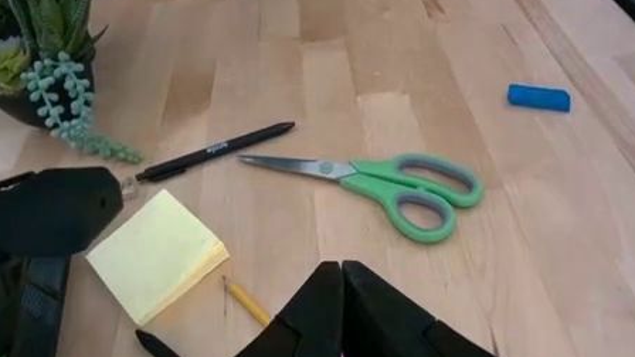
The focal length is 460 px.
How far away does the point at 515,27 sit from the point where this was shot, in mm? ~485 millimeters
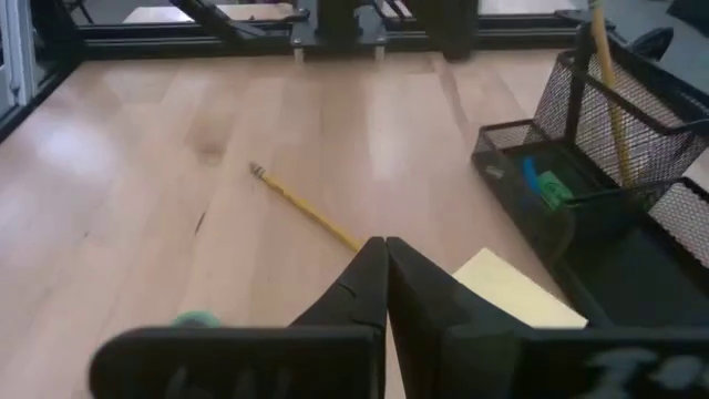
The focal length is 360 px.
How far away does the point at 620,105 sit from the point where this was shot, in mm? ~237 millimeters
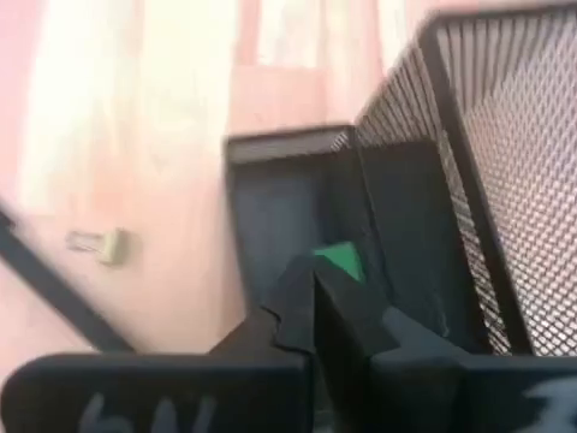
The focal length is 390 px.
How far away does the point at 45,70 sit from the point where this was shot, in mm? ~181 millimeters
